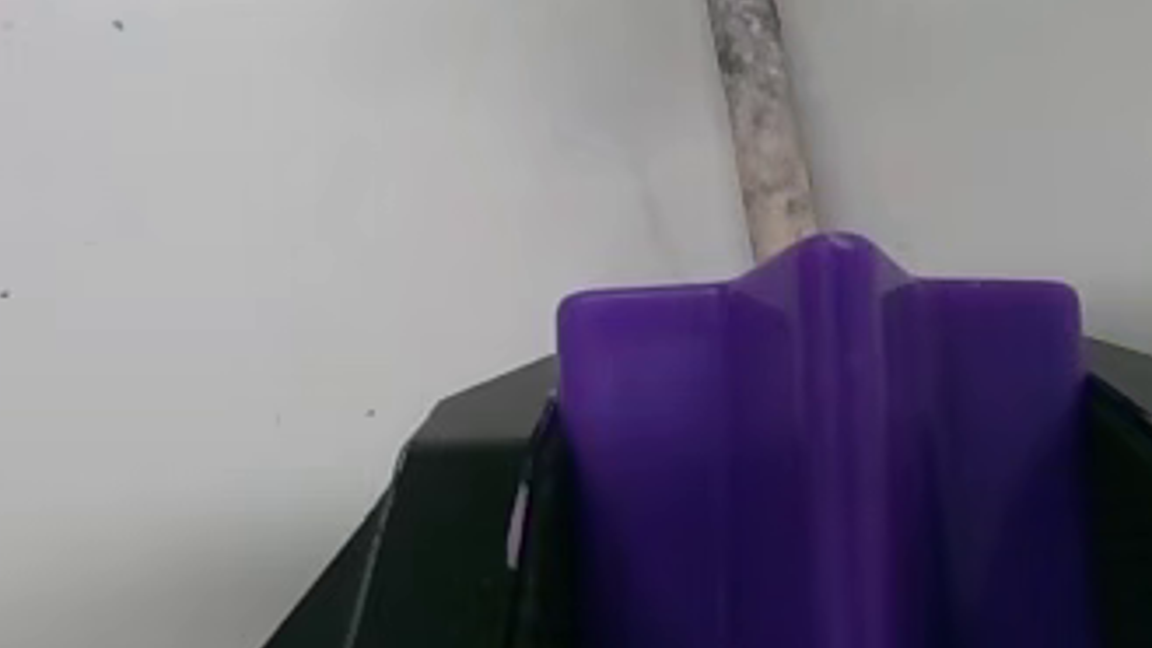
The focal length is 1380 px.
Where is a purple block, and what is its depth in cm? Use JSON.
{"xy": [824, 446], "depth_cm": 7.5}
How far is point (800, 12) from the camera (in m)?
0.108
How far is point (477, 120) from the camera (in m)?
0.107
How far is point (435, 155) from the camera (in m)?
0.107
